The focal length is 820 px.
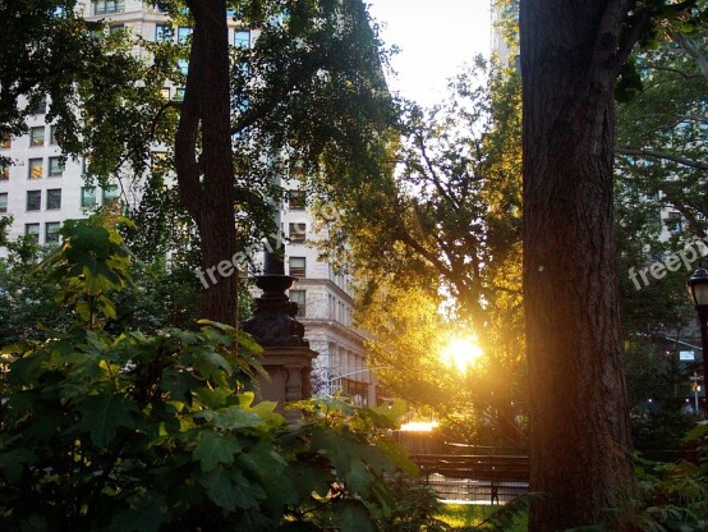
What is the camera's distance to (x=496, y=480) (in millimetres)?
15117

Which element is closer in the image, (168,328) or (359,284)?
(168,328)

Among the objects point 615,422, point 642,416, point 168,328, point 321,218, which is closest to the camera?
point 168,328

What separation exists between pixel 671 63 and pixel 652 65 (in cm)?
400

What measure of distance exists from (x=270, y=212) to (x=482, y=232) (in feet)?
30.1

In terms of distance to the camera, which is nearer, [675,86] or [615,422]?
[615,422]

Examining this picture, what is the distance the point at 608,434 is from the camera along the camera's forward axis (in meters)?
4.91

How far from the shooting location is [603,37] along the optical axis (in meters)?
5.43

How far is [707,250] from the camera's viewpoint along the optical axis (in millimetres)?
35137

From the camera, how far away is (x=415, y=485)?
4.17m

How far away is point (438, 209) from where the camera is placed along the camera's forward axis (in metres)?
25.2

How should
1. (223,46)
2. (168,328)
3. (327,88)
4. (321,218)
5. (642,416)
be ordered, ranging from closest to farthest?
1. (168,328)
2. (223,46)
3. (327,88)
4. (642,416)
5. (321,218)

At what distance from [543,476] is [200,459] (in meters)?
2.94

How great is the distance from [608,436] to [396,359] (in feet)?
80.6

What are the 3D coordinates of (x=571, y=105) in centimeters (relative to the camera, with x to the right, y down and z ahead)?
(139, -102, 539)

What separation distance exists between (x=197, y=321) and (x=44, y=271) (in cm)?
66

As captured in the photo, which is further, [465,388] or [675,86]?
[675,86]

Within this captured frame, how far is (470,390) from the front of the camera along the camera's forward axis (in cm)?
2619

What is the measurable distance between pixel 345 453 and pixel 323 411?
1.30ft

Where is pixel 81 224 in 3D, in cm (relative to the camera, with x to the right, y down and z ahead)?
(-109, -17, 321)

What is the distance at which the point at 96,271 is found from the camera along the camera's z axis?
3175 mm

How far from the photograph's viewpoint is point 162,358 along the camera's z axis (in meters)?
3.00

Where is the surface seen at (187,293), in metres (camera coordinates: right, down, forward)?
(-6.41, 1.06, 31.17)
